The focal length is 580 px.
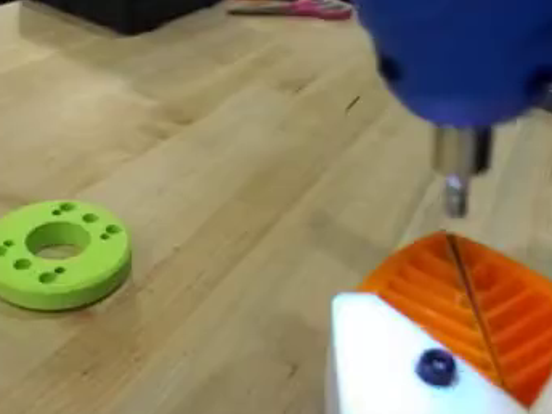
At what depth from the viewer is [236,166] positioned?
0.519 meters

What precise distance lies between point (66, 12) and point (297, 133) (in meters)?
0.346

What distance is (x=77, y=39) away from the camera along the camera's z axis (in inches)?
26.60

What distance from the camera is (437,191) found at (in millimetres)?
541

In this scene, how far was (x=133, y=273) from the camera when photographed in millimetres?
393

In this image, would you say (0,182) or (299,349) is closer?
(299,349)

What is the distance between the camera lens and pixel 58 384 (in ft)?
1.038

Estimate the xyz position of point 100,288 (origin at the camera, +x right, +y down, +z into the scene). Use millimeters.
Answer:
(-107, 50, 363)

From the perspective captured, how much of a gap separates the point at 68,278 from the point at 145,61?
1.202 feet

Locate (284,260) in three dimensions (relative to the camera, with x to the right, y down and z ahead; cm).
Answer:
(0.7, 4.0, 42.7)

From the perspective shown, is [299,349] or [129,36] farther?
[129,36]

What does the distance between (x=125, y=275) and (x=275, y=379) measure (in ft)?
0.401

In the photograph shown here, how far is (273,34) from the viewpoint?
2.609 feet

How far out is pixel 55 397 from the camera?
0.310 m

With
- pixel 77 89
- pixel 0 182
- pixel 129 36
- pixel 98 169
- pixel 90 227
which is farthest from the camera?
pixel 129 36

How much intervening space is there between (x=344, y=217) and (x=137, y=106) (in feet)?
0.776

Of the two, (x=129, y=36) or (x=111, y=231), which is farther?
(x=129, y=36)

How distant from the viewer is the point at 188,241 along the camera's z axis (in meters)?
0.429

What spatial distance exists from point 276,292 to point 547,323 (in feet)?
0.935

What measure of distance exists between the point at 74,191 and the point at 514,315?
1.278ft

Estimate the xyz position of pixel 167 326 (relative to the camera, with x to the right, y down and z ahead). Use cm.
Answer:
(-6.6, 7.4, 36.1)

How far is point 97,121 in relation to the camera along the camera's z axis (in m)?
0.542

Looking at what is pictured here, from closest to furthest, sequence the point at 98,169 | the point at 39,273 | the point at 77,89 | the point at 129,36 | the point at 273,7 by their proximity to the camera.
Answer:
the point at 39,273 < the point at 98,169 < the point at 77,89 < the point at 129,36 < the point at 273,7
